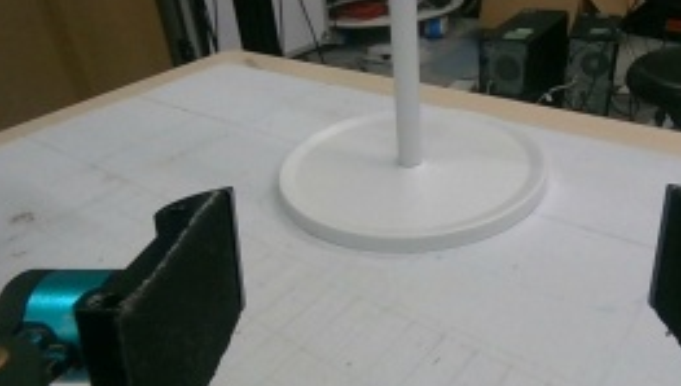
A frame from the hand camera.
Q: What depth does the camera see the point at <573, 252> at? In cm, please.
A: 33.9 centimetres
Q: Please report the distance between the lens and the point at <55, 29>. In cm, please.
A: 183.9 centimetres
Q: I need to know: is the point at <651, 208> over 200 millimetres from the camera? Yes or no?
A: yes
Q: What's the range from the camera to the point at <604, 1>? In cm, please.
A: 242.5 centimetres
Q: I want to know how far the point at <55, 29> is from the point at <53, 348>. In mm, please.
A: 2031 millimetres
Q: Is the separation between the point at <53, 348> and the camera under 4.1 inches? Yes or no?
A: yes
